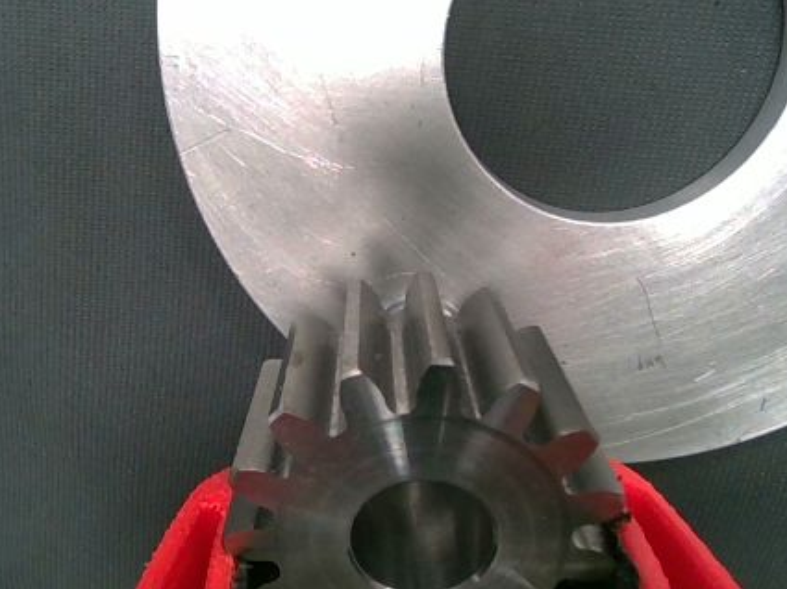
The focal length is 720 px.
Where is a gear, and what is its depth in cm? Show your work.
Position in the image: (423, 478)
Edges: (276, 567), (572, 394)
Span in the image = sqrt((572 - 276)^2 + (567 - 394)^2) = 343 px
Physical span: about 3.6 cm
Distance from the camera = focal length * physical span / span in the image = 720 * 3.6 / 343 = 7.6 cm
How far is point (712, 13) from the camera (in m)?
0.102
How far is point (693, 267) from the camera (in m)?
0.110
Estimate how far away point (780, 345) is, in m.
0.112
